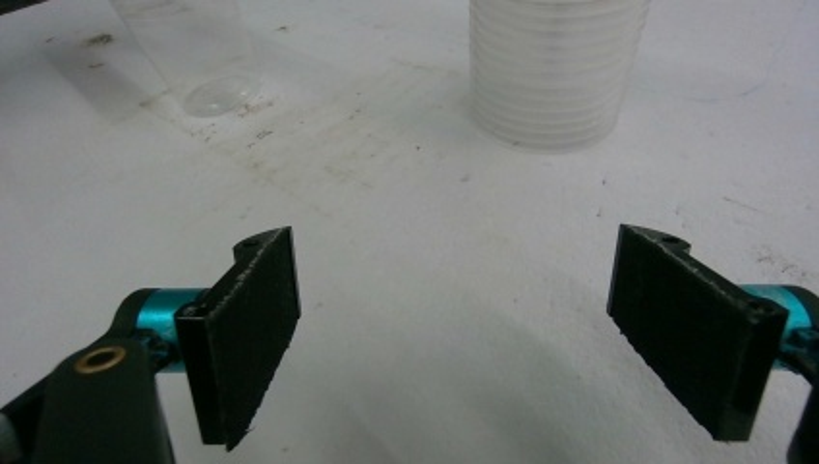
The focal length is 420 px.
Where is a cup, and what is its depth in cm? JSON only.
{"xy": [553, 47], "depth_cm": 15.4}
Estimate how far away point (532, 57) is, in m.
0.158
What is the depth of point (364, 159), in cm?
19.3
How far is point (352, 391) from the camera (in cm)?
12.0
